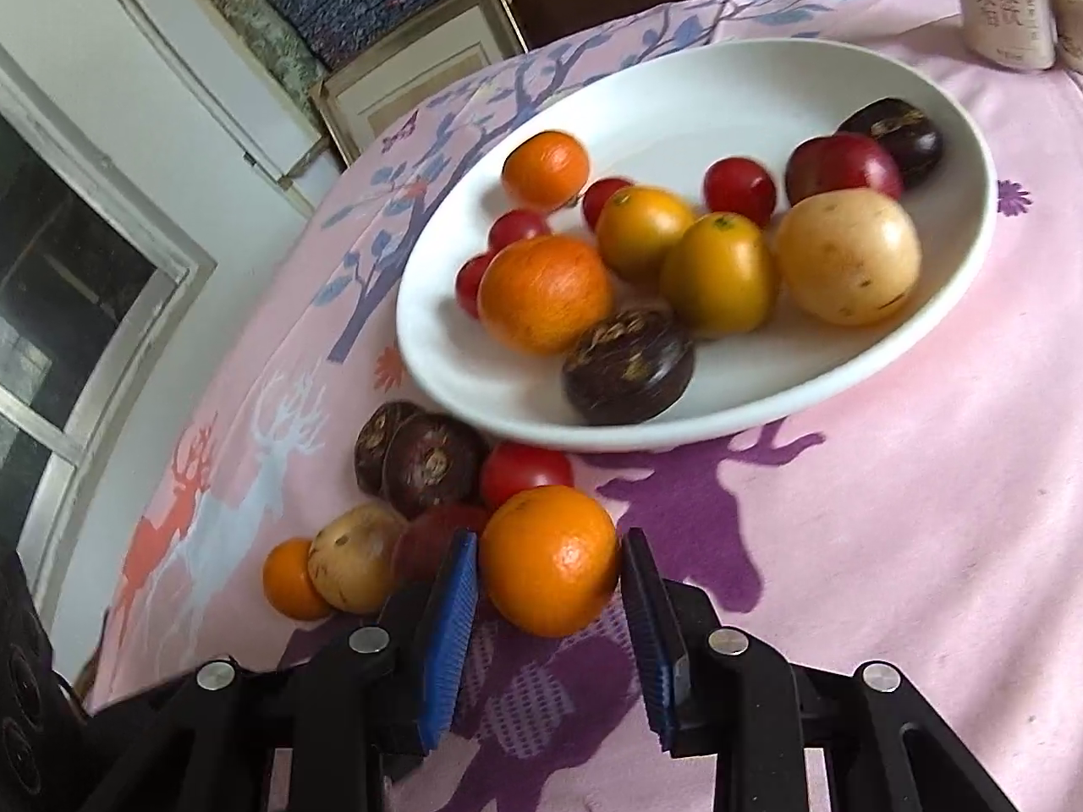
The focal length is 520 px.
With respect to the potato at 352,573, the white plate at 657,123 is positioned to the right in the frame.
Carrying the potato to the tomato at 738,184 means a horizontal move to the right in the frame.
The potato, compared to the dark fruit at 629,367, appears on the left side in the image.
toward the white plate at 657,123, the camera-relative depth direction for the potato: farther
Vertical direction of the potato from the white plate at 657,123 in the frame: down
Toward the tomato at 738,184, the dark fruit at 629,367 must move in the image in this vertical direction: up.
